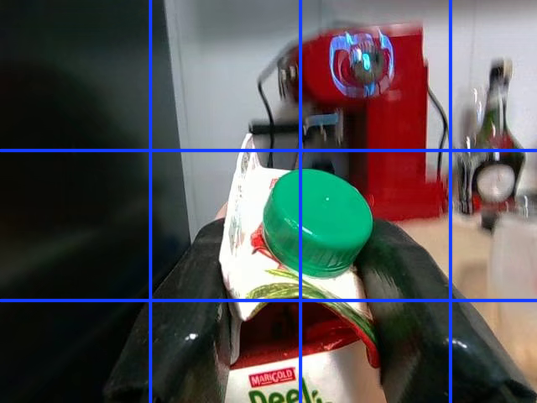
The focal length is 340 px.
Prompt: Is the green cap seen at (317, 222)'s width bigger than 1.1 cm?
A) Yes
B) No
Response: A

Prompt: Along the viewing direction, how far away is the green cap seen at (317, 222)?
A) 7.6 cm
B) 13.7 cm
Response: A

